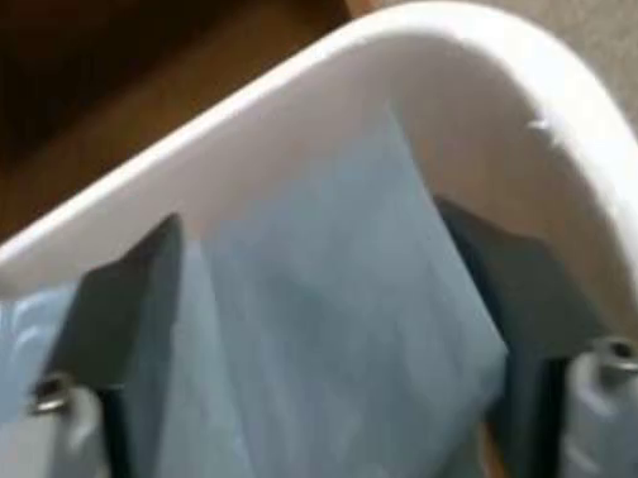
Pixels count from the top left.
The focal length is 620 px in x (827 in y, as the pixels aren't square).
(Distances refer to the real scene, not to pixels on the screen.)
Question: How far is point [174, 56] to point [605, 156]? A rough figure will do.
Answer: 48 cm

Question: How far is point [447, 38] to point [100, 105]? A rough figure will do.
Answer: 47 cm

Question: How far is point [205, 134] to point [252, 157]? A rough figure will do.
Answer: 2 cm

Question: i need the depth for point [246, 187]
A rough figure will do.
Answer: 23 cm

